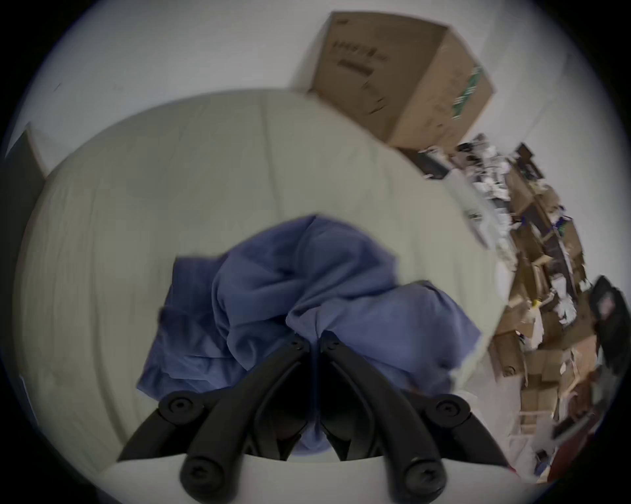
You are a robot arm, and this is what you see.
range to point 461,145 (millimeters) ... 674
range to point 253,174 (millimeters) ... 265
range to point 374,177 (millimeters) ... 344
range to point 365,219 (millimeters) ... 280
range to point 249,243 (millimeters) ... 209
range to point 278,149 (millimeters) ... 310
